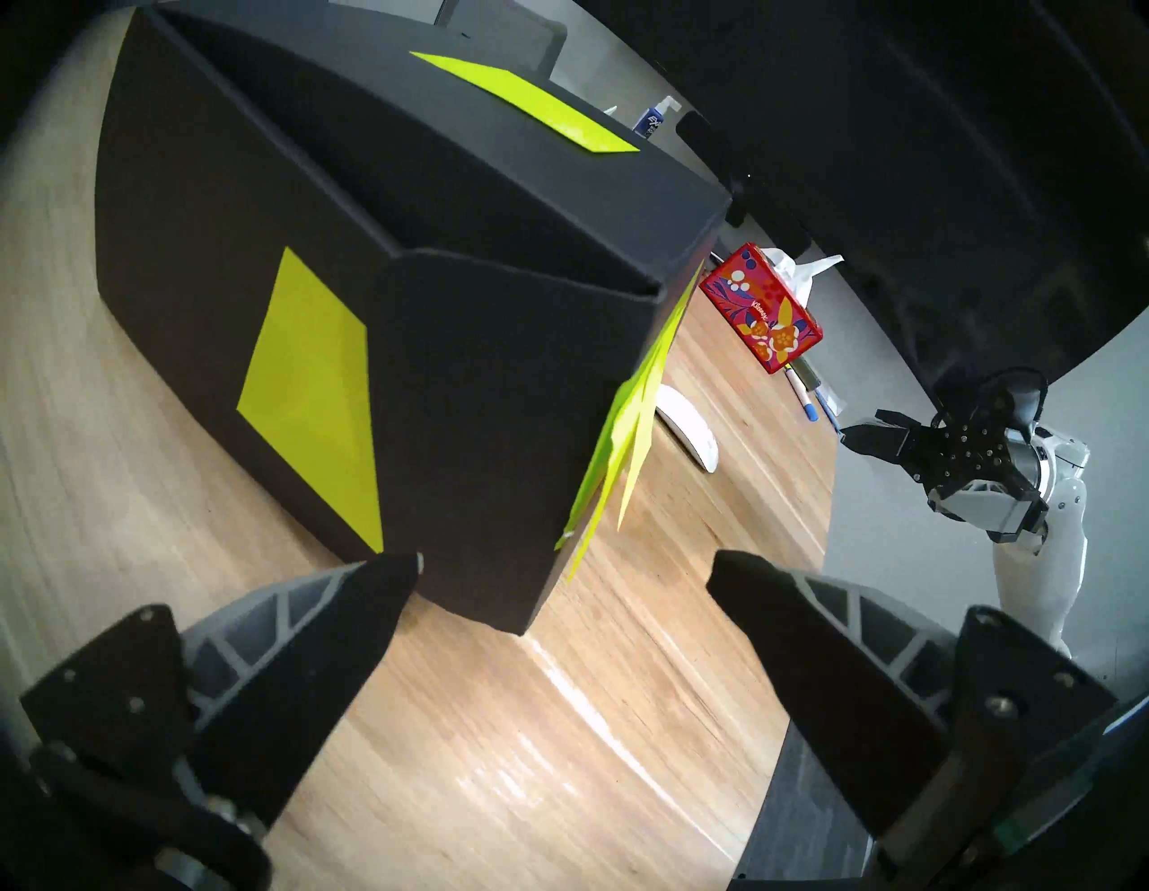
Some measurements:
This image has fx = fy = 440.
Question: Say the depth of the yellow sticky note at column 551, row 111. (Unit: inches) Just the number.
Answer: 6.0

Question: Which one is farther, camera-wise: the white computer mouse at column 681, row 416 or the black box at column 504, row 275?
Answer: white computer mouse

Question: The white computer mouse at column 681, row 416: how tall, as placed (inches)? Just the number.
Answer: 0.6

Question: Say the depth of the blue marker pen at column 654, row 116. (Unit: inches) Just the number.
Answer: 39.5

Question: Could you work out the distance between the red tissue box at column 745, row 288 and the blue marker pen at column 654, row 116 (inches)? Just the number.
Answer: 22.8

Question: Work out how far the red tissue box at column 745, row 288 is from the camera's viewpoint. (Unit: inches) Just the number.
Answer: 31.2

